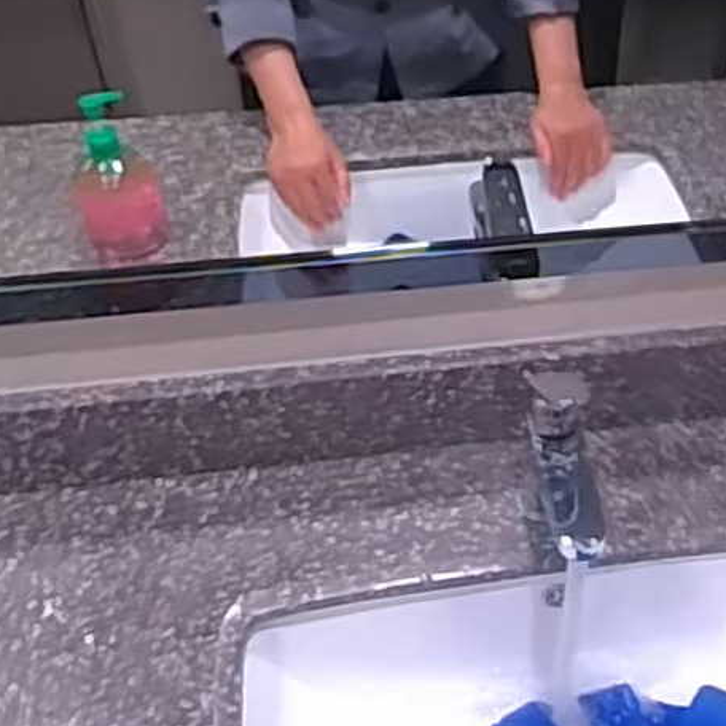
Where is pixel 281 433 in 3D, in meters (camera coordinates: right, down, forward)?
(-0.069, 0.062, 0.902)

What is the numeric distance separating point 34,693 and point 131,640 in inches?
2.98

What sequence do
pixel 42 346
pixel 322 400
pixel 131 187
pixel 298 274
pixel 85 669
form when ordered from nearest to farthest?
pixel 85 669, pixel 322 400, pixel 42 346, pixel 131 187, pixel 298 274

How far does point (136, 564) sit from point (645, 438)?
453mm

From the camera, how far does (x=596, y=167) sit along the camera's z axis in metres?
1.290

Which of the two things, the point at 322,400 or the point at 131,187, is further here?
the point at 131,187

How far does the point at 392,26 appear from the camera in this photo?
4.465ft

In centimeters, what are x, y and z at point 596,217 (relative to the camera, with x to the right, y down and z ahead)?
(29.7, -18.6, 130.7)

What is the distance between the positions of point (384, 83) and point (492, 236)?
53.7 cm

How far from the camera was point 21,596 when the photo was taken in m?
0.843

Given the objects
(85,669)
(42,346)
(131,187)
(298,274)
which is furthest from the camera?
(298,274)

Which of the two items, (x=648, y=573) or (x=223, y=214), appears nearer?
(x=648, y=573)

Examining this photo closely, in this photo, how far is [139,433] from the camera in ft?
2.897

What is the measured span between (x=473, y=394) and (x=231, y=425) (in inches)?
8.14

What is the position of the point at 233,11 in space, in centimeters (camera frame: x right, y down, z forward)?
(-14.9, -41.4, 129.5)

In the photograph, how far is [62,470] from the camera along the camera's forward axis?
2.975 feet

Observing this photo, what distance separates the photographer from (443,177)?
4.214 ft

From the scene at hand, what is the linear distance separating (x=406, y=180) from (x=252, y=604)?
63.8 cm

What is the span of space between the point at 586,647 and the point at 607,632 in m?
0.023

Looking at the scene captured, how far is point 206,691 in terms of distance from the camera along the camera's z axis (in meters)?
0.768

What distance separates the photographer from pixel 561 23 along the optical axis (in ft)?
4.241

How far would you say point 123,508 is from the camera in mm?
896

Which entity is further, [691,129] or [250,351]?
[691,129]
